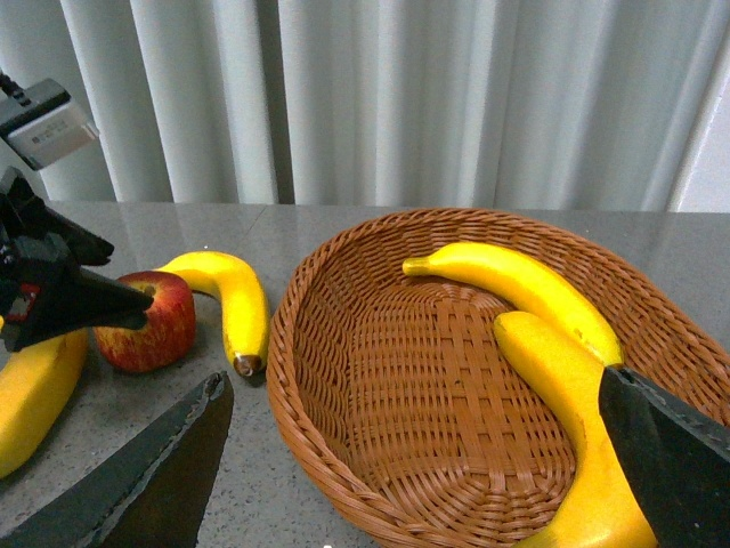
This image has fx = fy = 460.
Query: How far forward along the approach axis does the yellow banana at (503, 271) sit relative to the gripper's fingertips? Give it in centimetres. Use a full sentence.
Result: To be level with the yellow banana at (503, 271), the gripper must still advance 25.8 cm.
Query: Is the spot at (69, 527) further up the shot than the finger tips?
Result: No.
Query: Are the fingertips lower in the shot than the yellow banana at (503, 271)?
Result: Yes.
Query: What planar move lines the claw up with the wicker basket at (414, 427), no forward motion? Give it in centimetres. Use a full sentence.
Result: Pointing the fingers straight at the wicker basket calls for a shift of 2.1 cm right and 14.6 cm down.
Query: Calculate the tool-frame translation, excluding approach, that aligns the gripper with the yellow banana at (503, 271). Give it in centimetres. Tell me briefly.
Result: It's 10.6 cm right and 11.5 cm down.
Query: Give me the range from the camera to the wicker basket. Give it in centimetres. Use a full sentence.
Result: The estimated depth of the wicker basket from the camera is 27.5 cm.
